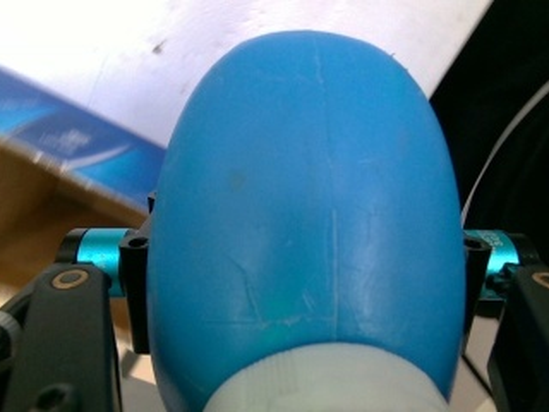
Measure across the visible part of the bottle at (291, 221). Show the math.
True size ≈ 6.0 cm
Endpoints: (151, 221), (458, 221)
Size in pixels = 458 − 151 = 307 px
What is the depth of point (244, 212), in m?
0.065
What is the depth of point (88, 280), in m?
0.072
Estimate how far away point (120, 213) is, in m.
0.395
